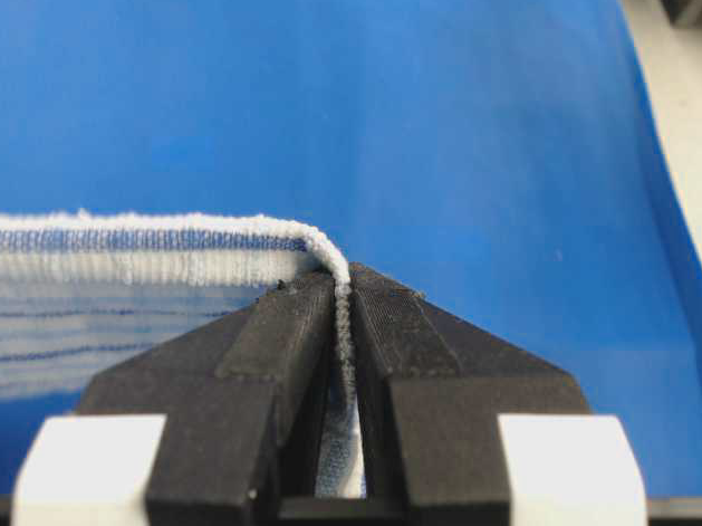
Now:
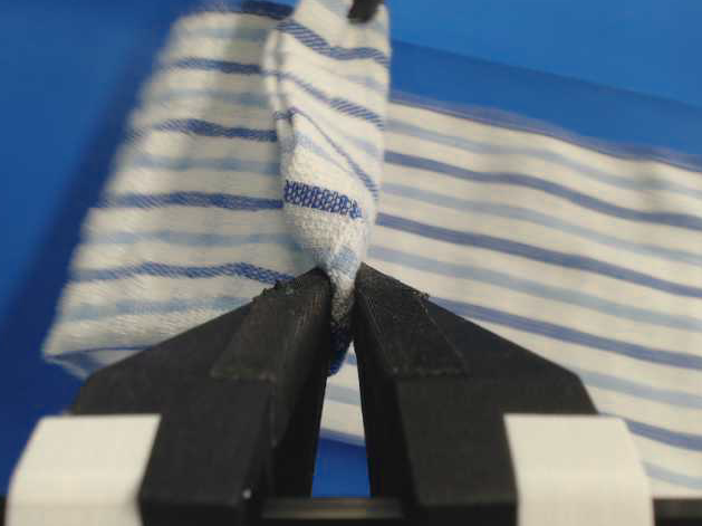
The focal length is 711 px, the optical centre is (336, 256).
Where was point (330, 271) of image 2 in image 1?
moved
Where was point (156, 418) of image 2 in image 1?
on the gripper
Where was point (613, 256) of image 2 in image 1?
out of view
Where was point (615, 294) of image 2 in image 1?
out of view
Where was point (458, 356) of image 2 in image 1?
on the gripper
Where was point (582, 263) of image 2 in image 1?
out of view
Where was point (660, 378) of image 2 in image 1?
out of view
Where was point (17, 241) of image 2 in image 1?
out of view
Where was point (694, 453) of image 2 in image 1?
out of view
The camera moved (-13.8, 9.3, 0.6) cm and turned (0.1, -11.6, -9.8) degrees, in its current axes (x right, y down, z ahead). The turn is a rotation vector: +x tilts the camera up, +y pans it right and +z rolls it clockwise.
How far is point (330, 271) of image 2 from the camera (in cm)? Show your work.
Same point in image 1: it moved, so can't triangulate
Estimated depth ≈ 13.9 cm
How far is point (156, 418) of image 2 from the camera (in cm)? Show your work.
Same point in image 1: it moves with the camera, so can't triangulate
Estimated depth ≈ 8.5 cm
